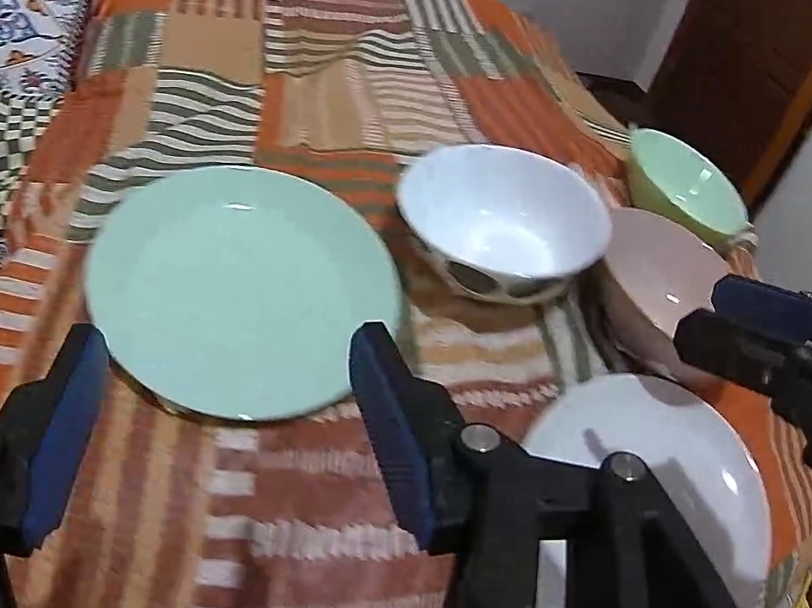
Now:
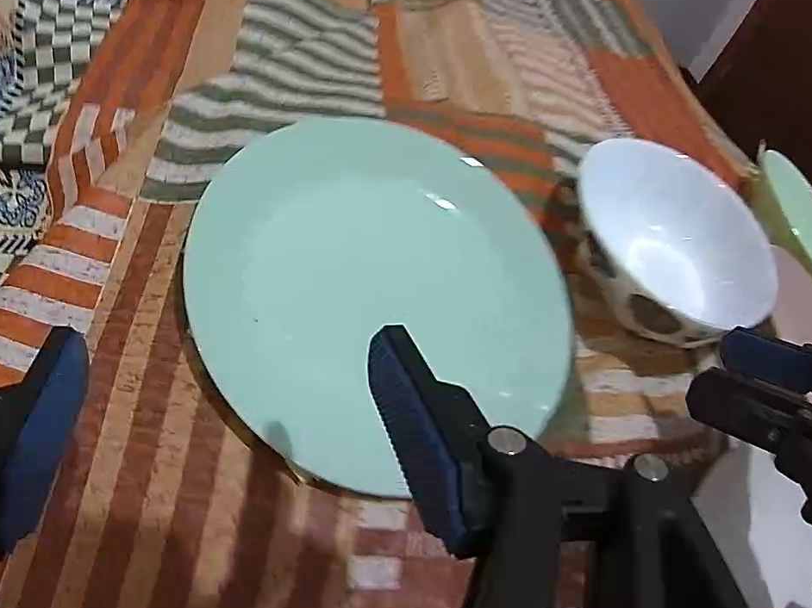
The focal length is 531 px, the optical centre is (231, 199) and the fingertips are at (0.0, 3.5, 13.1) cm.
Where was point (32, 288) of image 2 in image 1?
out of view
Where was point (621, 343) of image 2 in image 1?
[459, 307]
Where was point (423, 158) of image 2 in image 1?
[272, 188]
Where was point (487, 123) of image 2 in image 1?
[339, 156]
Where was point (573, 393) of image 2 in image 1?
[404, 347]
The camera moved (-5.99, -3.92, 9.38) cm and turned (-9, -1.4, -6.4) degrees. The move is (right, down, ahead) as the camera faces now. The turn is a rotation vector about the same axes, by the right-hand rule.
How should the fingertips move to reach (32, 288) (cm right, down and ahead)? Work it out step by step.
Same point in image 1: out of view, so can't triangulate
Depth: about 22.6 cm
Right of the camera: about -9.0 cm
Down from the camera: about 4.1 cm
From the fingertips = (right, down, depth) - fingertips = (-9.0, 4.1, 22.6) - (0.0, 3.5, 13.1) = (-9.0, 0.6, 9.5) cm
Is that point where the fingertips would close? no
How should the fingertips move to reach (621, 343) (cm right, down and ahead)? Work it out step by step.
Same point in image 1: (459, 307)
Lens distortion: too large to triangulate
Depth: about 21.2 cm
Right of the camera: about 20.2 cm
Down from the camera: about 7.5 cm
From the fingertips = (right, down, depth) - fingertips = (20.2, 7.5, 21.2) - (0.0, 3.5, 13.1) = (20.2, 4.0, 8.1) cm
Is that point where the fingertips would close? no
